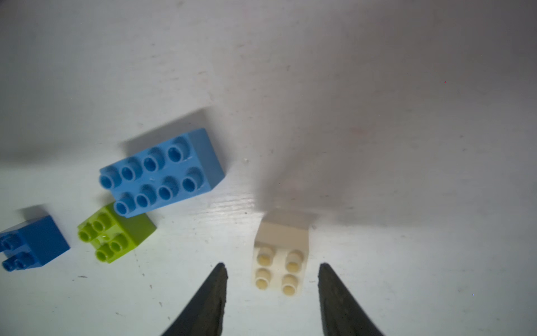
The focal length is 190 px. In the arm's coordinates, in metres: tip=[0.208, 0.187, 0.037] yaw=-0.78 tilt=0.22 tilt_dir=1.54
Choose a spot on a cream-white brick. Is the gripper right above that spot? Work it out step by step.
Cream-white brick: pixel (280, 238)
Spot straight below the gripper: (272, 257)
Offset right in the image ~ 0.004 m
Offset up in the image ~ 0.005 m
Image right, in the arm's axes = (cos(yaw), sin(yaw)) = (cos(-0.78), sin(-0.78)) = (0.711, -0.703)
Image up, in the arm's axes = (-sin(yaw), cos(yaw)) = (0.703, 0.711)
Move = offset right * image right + offset up * image up = 0.004 * (0.711, -0.703) + 0.005 * (0.703, 0.711) = (0.006, 0.001) m
Goal = tip + move = (0.208, 0.187) + (0.006, 0.001) = (0.214, 0.188) m
Distance to move = sqrt(0.006**2 + 0.001**2) = 0.006 m
Lined up (within 0.02 m)? 0.006 < 0.02, so yes
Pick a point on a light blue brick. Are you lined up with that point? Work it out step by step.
Light blue brick: pixel (162, 171)
Spot straight below the gripper: (272, 257)
Offset right in the image ~ -0.063 m
Offset up in the image ~ 0.043 m
Image right, in the arm's axes = (cos(yaw), sin(yaw)) = (cos(-0.78), sin(-0.78)) = (0.711, -0.703)
Image up, in the arm's axes = (-sin(yaw), cos(yaw)) = (0.703, 0.711)
Move = offset right * image right + offset up * image up = -0.063 * (0.711, -0.703) + 0.043 * (0.703, 0.711) = (-0.015, 0.075) m
Goal = tip + move = (0.208, 0.187) + (-0.015, 0.075) = (0.193, 0.262) m
Distance to move = sqrt((-0.015)**2 + 0.075**2) = 0.076 m
Lined up (within 0.02 m)? 0.076 >= 0.02, so no
